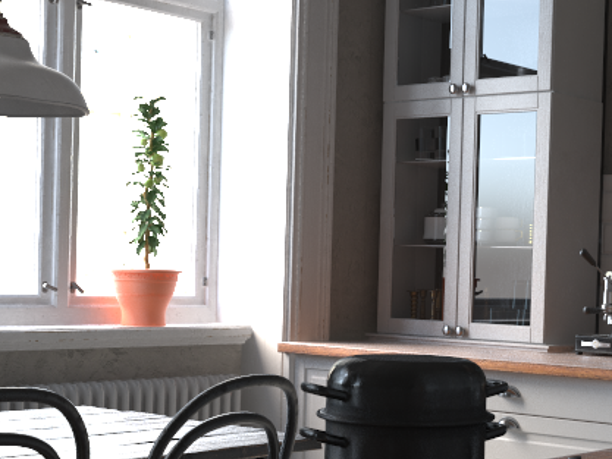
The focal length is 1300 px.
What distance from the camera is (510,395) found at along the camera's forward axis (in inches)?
159

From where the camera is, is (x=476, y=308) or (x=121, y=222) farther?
(x=121, y=222)

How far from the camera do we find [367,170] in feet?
17.0

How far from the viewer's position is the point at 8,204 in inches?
341

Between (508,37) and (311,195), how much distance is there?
0.93m

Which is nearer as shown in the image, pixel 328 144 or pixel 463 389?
pixel 463 389

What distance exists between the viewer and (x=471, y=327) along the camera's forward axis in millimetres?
4772

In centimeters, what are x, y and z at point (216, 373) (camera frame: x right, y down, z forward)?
(-33, 53, 492)

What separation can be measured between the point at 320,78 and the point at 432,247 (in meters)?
0.75

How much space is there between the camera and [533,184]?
462cm

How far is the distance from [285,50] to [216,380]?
4.04ft

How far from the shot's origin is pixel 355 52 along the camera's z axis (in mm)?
5122

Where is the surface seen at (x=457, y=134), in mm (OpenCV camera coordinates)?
(562, -358, 4865)

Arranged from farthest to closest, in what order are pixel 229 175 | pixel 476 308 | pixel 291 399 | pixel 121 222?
1. pixel 121 222
2. pixel 229 175
3. pixel 476 308
4. pixel 291 399

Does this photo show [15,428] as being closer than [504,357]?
Yes

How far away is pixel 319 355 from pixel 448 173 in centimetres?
86

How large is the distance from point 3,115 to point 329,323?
2.10 m

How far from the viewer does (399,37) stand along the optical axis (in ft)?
16.7

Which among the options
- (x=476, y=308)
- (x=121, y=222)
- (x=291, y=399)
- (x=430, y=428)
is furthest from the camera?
(x=121, y=222)

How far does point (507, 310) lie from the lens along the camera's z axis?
15.3ft

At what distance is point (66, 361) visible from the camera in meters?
4.48

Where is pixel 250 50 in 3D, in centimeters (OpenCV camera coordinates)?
(-20, -67, 503)

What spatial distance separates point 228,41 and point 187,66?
4593mm
